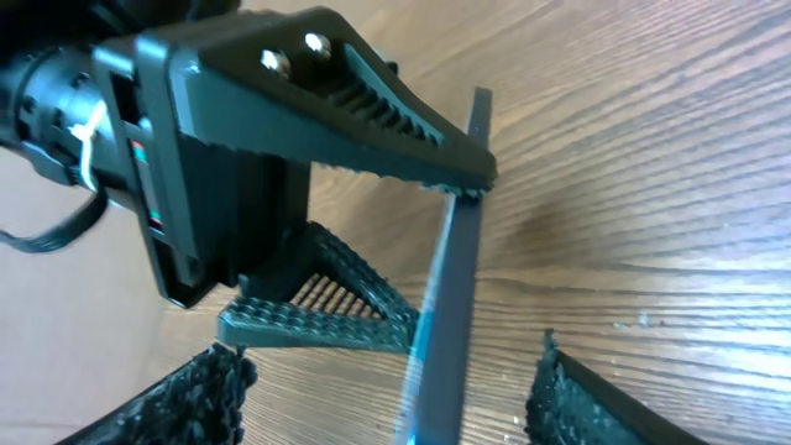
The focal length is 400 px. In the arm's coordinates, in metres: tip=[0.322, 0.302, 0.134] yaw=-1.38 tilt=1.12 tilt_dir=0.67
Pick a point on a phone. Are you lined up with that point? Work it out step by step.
Phone: pixel (451, 297)
Where the gripper would land if lowered vertically: (610, 402)
Gap right in the image ≈ 0.021 m (as if seen from straight overhead; perspective puts the point's pixel left of the landing spot)
Gap up in the image ≈ 0.011 m
Image right, in the arm's axes = (cos(yaw), sin(yaw)) = (cos(-1.38), sin(-1.38)) = (0.190, -0.982)
Image up, in the arm's axes = (-sin(yaw), cos(yaw)) = (0.982, 0.190)
Move = gap right * image right + gap up * image up = 0.021 * (0.190, -0.982) + 0.011 * (0.982, 0.190) = (0.015, -0.019) m
Goal = tip + move = (0.322, 0.302) + (0.015, -0.019) = (0.337, 0.283) m
Distance to move = sqrt(0.015^2 + (-0.019)^2) = 0.024 m
Lined up (within 0.02 m)? 0.024 >= 0.02, so no
